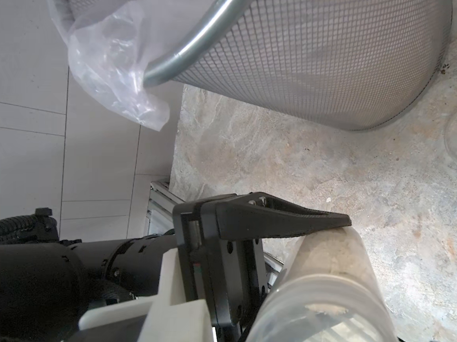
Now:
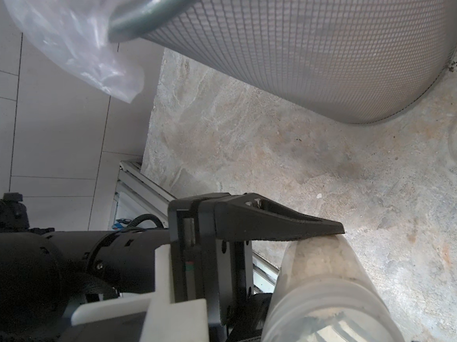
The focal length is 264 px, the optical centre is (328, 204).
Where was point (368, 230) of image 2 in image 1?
[376, 228]
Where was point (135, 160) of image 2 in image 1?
[164, 179]
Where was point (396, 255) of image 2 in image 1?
[403, 251]
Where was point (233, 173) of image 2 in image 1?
[250, 184]
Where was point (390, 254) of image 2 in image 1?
[398, 249]
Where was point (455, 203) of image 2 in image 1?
[456, 197]
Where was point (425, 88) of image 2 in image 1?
[418, 92]
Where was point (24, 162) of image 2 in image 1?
[71, 188]
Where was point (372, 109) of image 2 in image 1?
[369, 116]
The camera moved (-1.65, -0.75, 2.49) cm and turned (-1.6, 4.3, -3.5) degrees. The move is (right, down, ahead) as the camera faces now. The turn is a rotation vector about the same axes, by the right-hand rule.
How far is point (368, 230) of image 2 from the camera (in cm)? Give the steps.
Same point in image 1: (376, 228)
Lens distortion: small
Corrected for the turn = (376, 228) rotated by (1.6, -4.3, 3.5) degrees = (354, 223)
Parallax in x = 354 − 368 = -14 px
Pixels from centre = 354 − 328 = 26 px
Depth = (focal length × move right − pixels from centre × move ahead) ÷ parallax = (264 × (-1.65) − 26 × 2.49) ÷ (-14) = (-435.6 − 64.74) ÷ (-14) = -500.34 ÷ (-14) = 35.7 cm
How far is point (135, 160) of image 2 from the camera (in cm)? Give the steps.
Same point in image 1: (164, 179)
Lens distortion: small
Corrected for the turn = (164, 179) rotated by (1.6, -4.3, 3.5) degrees = (137, 159)
Parallax in x = 137 − 135 = 2 px, too small to triangulate
Estimated depth ≈ 63.1 cm
